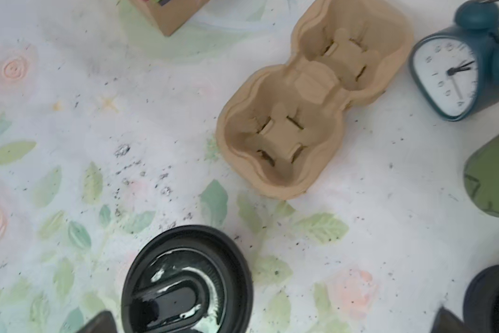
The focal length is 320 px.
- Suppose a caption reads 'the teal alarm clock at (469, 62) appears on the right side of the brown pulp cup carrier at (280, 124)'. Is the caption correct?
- Yes.
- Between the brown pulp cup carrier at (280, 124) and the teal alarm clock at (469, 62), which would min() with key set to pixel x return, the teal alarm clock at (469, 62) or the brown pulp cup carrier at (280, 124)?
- The brown pulp cup carrier.
